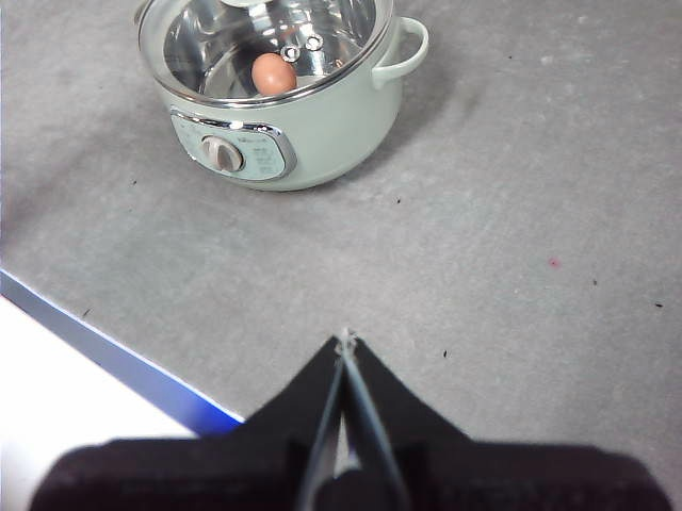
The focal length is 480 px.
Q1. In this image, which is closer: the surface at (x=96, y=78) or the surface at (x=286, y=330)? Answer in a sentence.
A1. The closer one is the surface at (x=286, y=330).

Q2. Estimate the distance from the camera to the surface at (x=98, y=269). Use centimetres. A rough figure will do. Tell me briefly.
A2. Close to 49 cm.

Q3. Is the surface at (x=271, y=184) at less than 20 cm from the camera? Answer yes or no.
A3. No

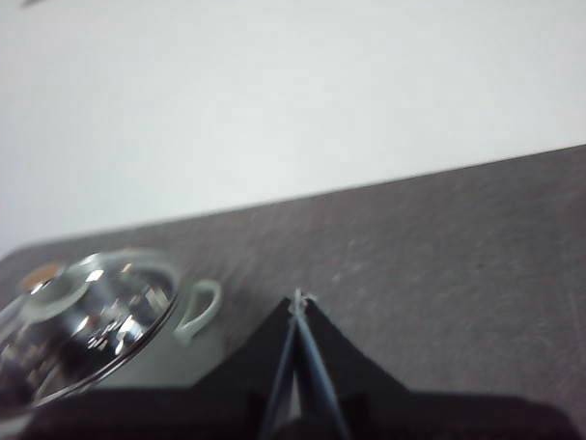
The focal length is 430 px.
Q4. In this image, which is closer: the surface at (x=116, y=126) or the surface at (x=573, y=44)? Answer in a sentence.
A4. The closer one is the surface at (x=573, y=44).

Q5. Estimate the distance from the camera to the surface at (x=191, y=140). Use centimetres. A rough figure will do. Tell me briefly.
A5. Close to 81 cm.

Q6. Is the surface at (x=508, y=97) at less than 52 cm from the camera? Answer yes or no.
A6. No

